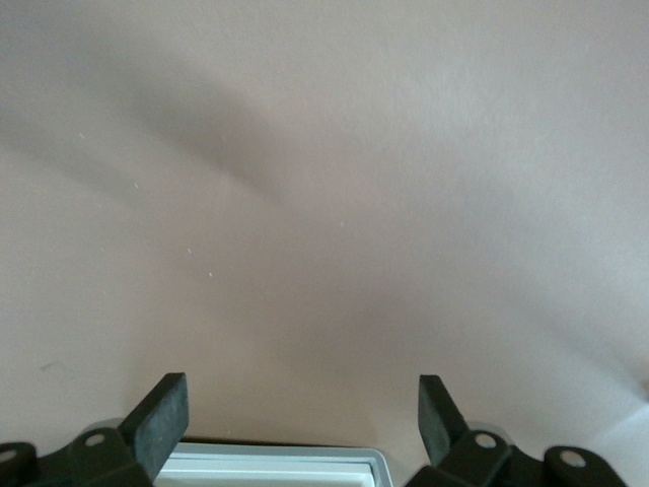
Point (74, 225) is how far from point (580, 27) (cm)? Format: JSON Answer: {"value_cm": 35.7}
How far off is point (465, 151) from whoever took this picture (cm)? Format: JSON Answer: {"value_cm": 27.5}
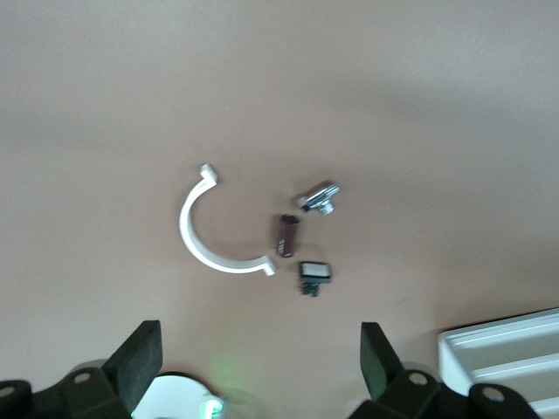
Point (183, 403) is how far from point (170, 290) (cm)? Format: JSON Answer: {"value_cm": 23.6}
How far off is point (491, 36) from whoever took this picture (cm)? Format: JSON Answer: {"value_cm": 41.5}
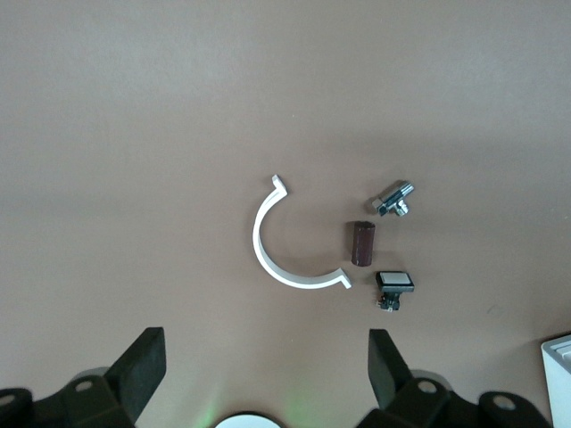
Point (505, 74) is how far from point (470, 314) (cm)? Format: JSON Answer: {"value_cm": 36.4}
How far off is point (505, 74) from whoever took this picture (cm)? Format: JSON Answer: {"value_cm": 44.1}
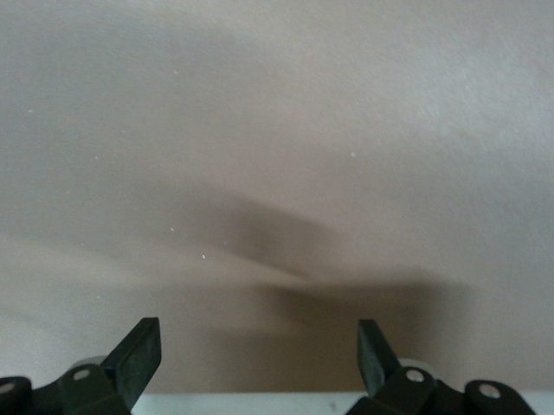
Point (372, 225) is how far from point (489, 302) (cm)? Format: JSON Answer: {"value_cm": 9.2}
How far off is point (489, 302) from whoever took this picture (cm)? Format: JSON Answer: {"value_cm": 20.8}
